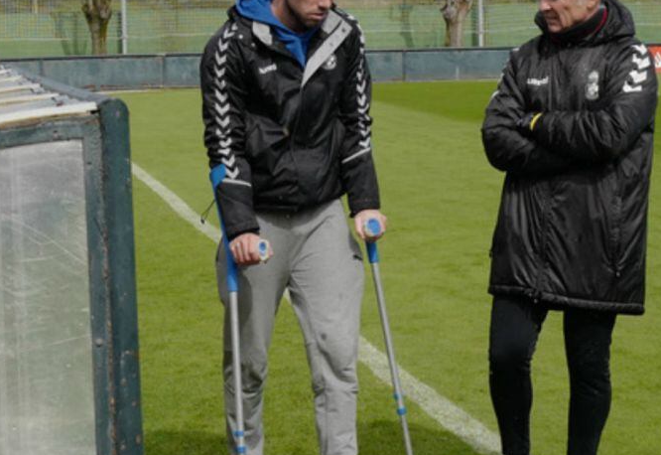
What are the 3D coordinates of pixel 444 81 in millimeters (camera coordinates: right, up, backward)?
(2954, 3784, -37868)

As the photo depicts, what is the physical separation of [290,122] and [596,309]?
1.26 metres

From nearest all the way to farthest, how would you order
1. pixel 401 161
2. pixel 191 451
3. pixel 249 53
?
pixel 249 53 → pixel 191 451 → pixel 401 161

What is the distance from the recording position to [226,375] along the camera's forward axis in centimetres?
532

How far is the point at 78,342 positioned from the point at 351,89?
2410 mm

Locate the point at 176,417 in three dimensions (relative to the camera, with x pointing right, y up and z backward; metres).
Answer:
(-0.72, -0.88, -6.74)

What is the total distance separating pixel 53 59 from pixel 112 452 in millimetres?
34788

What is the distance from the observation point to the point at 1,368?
3.02 m

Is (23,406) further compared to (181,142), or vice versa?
(181,142)

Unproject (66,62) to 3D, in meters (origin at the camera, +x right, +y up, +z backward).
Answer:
(-6.79, 4.26, -37.15)

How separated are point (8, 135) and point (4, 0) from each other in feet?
138

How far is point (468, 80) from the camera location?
38709 millimetres

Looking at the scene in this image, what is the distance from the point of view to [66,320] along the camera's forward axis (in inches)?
120

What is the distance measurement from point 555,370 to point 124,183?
4900mm

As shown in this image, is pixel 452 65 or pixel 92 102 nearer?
pixel 92 102

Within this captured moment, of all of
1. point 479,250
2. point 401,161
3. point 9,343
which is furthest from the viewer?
point 401,161

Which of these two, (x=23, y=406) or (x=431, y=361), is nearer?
(x=23, y=406)

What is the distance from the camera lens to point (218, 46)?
5.07 m

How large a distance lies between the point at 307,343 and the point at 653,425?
6.58 ft

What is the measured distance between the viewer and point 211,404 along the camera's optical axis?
6.95 m

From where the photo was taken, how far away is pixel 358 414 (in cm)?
672

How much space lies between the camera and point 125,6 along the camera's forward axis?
1804 inches

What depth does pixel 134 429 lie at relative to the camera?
3108 millimetres
